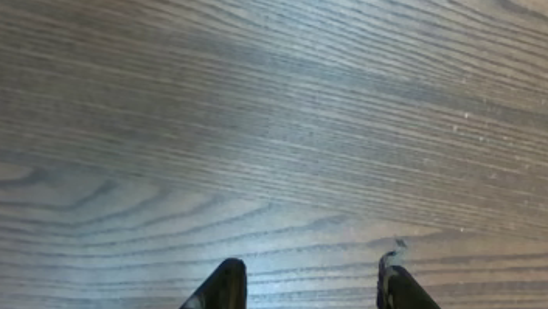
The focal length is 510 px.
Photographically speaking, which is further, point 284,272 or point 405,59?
point 284,272

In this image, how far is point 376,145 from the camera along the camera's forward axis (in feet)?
1.012

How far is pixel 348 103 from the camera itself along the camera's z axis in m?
0.298

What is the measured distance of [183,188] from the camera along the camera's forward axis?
30.5 cm

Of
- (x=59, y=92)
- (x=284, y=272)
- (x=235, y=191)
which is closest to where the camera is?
(x=59, y=92)

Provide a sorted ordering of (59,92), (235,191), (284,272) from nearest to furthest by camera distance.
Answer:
1. (59,92)
2. (235,191)
3. (284,272)

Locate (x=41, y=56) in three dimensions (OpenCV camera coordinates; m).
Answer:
(-0.122, -0.052, 0.273)

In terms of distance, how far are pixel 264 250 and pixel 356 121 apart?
99mm

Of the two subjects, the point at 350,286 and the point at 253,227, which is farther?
the point at 350,286

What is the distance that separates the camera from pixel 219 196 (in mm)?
309

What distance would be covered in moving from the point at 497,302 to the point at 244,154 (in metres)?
0.215

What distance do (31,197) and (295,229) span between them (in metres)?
0.153

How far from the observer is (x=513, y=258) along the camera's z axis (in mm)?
348

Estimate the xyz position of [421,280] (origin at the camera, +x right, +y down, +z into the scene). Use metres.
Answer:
(0.101, 0.086, 0.345)

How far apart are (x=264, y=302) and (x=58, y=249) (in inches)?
5.07

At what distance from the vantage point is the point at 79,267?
0.316 meters

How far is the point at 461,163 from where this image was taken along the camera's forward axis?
0.319 m

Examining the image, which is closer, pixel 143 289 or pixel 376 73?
pixel 376 73

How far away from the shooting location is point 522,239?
0.343 metres

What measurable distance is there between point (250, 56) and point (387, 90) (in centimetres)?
8.4

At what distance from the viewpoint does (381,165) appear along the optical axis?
313mm

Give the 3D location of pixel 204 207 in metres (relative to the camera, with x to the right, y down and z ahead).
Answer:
(-0.041, 0.031, 0.311)

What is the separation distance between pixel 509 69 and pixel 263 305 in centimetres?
21.8
